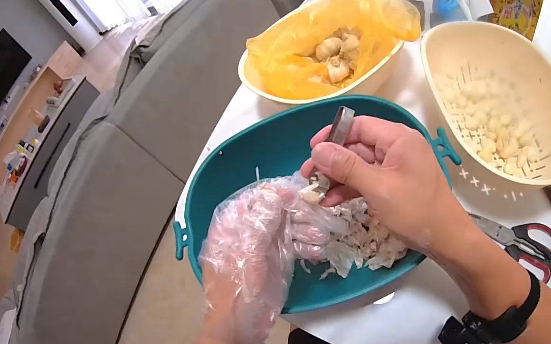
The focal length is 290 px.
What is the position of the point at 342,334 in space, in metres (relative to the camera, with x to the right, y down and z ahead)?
(0.085, 0.210, 0.332)

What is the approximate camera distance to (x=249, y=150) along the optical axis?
0.386 meters

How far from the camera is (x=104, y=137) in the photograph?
101.1 cm

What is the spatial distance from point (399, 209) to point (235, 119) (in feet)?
1.437

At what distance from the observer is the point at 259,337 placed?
0.226 metres

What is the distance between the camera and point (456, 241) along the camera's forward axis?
18.0 cm

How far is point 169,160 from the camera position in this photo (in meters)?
1.209

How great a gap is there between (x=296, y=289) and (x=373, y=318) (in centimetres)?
11.0

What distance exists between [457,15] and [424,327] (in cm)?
57.5

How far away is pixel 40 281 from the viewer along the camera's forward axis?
0.792 meters

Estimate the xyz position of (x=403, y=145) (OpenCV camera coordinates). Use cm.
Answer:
(9.6, -2.1, 20.5)

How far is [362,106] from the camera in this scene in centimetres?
34.8

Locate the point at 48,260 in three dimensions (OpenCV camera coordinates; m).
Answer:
(-0.864, 0.300, 0.819)

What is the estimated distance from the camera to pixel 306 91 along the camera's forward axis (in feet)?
1.388

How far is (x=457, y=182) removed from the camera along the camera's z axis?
370 mm
